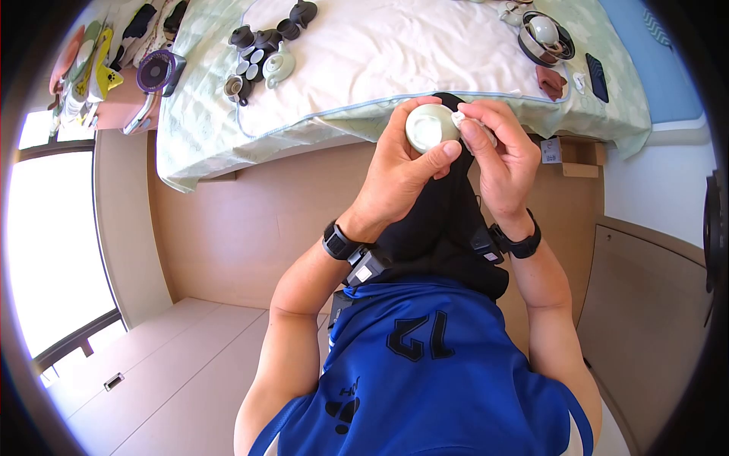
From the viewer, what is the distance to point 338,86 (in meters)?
0.472

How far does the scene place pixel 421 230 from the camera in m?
0.424

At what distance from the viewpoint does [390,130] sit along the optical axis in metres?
0.239

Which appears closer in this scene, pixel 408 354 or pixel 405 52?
pixel 408 354

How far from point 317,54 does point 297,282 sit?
0.536 meters

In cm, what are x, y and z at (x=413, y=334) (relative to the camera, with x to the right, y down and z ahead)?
(6.4, 14.7, 29.6)

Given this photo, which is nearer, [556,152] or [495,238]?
[495,238]

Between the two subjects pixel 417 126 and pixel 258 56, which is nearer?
pixel 417 126

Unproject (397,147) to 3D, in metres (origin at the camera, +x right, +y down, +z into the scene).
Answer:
(0.032, -0.086, 0.238)

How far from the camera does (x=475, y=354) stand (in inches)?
10.26

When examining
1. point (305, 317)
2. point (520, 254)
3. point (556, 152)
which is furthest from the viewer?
point (556, 152)

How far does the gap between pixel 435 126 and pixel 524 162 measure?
0.099 meters

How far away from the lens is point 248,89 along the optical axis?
49.1cm

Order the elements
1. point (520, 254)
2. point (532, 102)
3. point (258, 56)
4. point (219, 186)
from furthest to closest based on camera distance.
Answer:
point (219, 186)
point (258, 56)
point (532, 102)
point (520, 254)

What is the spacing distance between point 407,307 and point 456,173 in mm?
264

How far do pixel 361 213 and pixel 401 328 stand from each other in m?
0.167

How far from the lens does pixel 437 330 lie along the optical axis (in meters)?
0.310

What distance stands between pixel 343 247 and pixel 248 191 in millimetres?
1077

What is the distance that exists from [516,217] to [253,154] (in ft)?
2.291

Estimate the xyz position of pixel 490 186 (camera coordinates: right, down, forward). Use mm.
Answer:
(129, -44, 218)

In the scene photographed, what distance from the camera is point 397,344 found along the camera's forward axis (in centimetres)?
27.3

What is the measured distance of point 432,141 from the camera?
223 millimetres

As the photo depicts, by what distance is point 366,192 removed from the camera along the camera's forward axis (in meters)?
0.254
